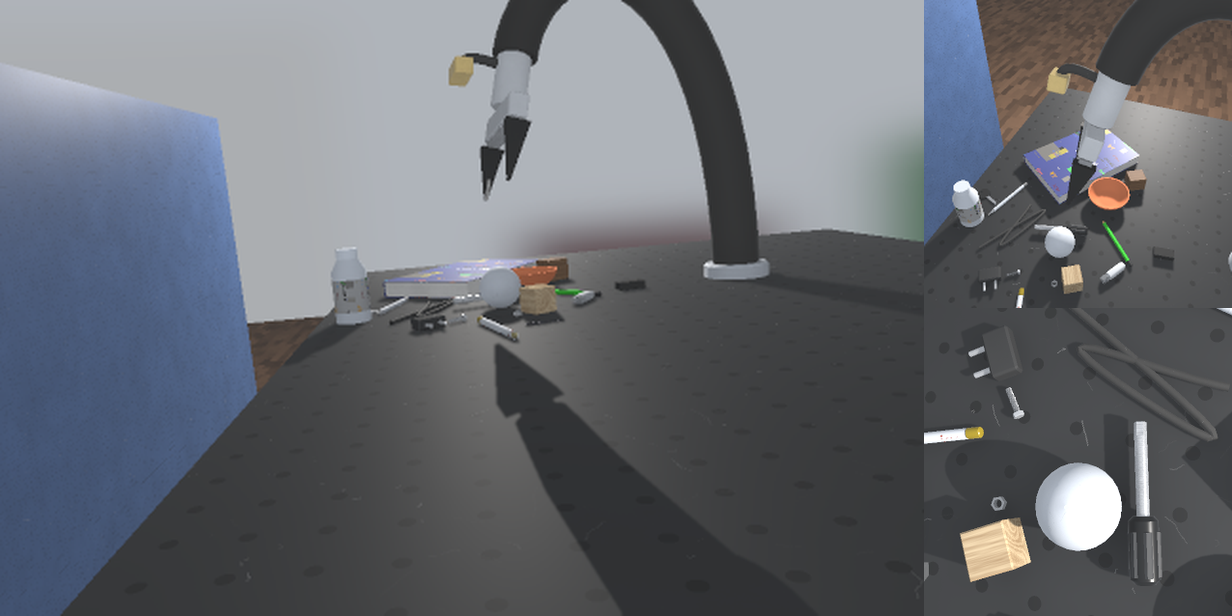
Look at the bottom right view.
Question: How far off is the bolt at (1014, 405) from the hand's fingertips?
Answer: 0.202 m, roughly.

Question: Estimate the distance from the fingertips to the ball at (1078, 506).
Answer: My estimate: 0.108 m.

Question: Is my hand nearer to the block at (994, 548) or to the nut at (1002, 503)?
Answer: The closer one is the block.

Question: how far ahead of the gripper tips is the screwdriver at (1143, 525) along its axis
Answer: 0.128 m from the fingertips.

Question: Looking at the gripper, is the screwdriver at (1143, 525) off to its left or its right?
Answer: Right for the screwdriver at (1143, 525).

